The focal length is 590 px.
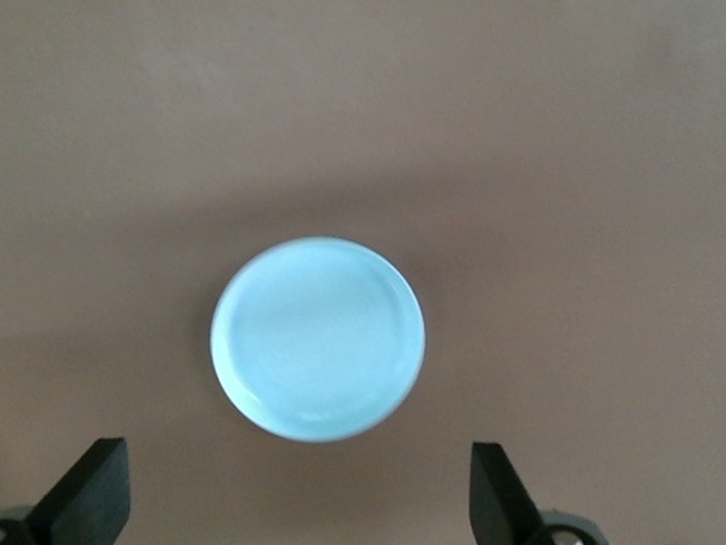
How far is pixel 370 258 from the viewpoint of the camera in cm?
50.5

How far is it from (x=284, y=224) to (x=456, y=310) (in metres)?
0.18

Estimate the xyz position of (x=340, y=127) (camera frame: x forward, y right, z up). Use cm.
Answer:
(48.7, -1.9, 12.2)

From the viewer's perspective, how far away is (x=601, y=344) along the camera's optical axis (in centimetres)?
57.2

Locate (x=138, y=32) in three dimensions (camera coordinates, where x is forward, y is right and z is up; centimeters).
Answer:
(44.6, -17.8, 19.0)

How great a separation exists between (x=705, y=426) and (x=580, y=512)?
0.509ft

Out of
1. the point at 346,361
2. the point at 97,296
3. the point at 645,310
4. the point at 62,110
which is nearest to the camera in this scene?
the point at 62,110

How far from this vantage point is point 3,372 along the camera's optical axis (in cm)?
49.3

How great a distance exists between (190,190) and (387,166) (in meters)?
0.17

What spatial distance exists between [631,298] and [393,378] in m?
0.24

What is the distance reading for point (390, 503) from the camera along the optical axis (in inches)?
22.74

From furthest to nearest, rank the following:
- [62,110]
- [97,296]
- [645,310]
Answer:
[645,310] > [97,296] > [62,110]

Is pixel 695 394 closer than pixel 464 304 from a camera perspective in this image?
No

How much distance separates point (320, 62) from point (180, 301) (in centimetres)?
23.5

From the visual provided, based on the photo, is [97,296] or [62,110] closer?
[62,110]

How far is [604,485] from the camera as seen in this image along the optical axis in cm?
61.0

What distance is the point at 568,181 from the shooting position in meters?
0.53

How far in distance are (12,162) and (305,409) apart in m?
0.32

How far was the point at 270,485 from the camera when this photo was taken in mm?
555

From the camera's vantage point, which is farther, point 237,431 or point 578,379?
point 578,379

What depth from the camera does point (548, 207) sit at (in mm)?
531

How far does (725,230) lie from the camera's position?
562mm

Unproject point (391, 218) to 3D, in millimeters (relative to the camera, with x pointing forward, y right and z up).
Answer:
(512, 25, 48)
